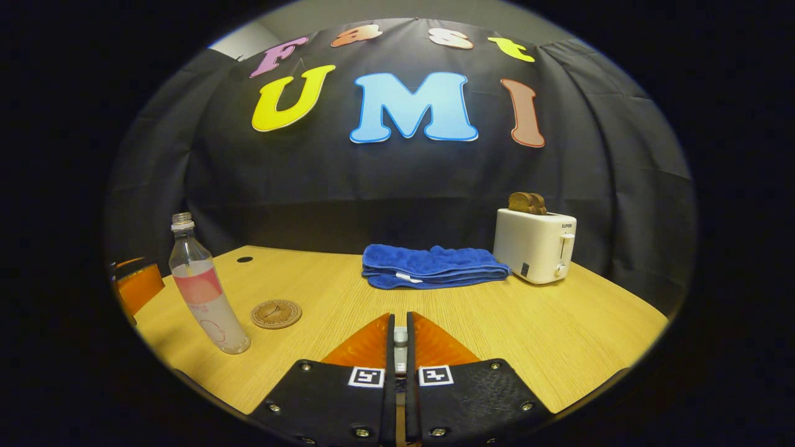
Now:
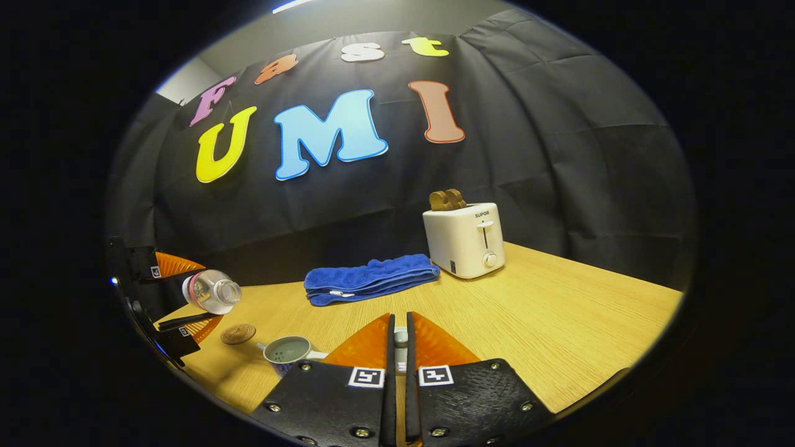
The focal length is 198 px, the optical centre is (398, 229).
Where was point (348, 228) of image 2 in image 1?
[418, 208]
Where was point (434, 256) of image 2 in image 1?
[499, 254]
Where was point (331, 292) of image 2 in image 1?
[398, 274]
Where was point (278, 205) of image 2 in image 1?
[346, 168]
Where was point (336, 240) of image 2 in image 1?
[402, 218]
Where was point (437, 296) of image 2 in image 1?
[509, 296]
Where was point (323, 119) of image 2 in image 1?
[412, 91]
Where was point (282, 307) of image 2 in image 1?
[332, 283]
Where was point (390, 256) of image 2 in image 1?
[453, 246]
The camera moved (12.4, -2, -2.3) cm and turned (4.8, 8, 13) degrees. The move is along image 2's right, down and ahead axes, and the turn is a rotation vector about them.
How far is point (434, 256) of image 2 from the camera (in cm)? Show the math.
Match in image 1: (499, 254)
Lens distortion: too large to triangulate
Depth ≈ 54.0 cm
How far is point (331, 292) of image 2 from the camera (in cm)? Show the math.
Match in image 1: (398, 274)
Lens distortion: too large to triangulate
Depth ≈ 41.4 cm
